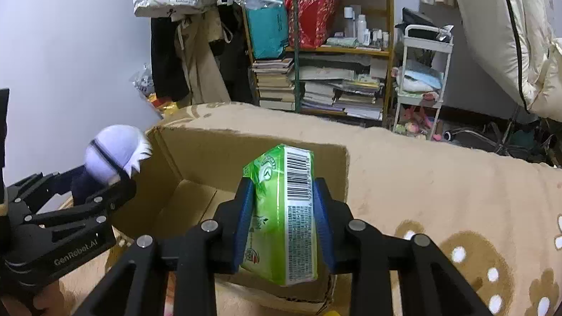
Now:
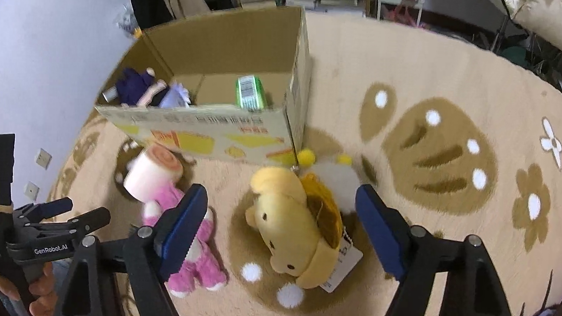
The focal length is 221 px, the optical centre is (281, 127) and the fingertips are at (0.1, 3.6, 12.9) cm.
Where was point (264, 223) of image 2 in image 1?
out of view
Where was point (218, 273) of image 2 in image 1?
out of view
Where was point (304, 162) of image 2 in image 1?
out of view
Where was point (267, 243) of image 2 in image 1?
out of view
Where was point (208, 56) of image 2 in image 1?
[227, 174]
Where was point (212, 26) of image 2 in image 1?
[235, 146]
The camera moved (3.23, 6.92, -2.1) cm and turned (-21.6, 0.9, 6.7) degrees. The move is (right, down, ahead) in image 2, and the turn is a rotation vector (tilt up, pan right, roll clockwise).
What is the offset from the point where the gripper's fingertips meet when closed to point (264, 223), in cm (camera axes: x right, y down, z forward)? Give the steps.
Match in image 1: out of view, so can't triangulate
Estimated depth ≈ 16.6 cm
Right of the camera ≈ -1.3 cm
Down from the camera ≈ 7.8 cm
Offset = (right, down, depth) - fingertips = (-1.3, 7.8, 16.6) - (0.1, 3.6, 12.9) = (-1.4, 4.2, 3.7) cm
Would the fingertips close on that exact spot? no
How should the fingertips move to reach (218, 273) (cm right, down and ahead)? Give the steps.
Match in image 1: out of view, so can't triangulate
Estimated depth ≈ 17.8 cm
Right of the camera ≈ -6.2 cm
Down from the camera ≈ 14.5 cm
Offset = (right, down, depth) - fingertips = (-6.2, 14.5, 17.8) - (0.1, 3.6, 12.9) = (-6.3, 10.9, 4.9) cm
Would the fingertips close on that exact spot? no
